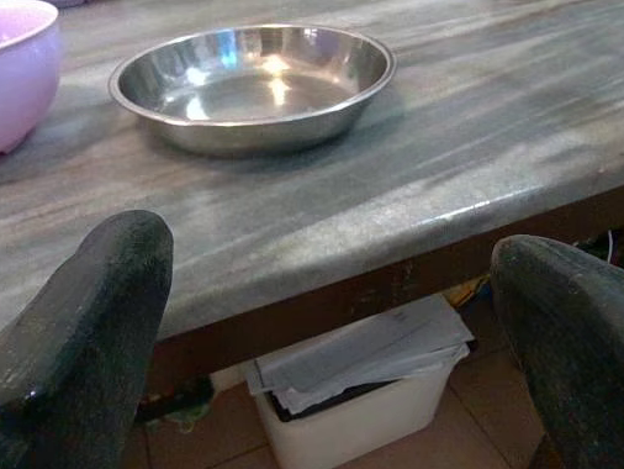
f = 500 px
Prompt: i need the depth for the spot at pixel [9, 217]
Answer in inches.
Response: I'd estimate 8 in.

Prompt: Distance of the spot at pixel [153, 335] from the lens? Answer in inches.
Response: Close to 4 in.

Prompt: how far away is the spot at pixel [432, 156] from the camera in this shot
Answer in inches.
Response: Roughly 10 in from the viewpoint.

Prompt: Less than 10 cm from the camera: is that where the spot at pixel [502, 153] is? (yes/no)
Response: no

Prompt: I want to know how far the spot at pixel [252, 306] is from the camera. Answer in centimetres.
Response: Somewhere near 19 cm.

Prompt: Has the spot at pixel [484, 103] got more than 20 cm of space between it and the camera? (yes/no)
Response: yes

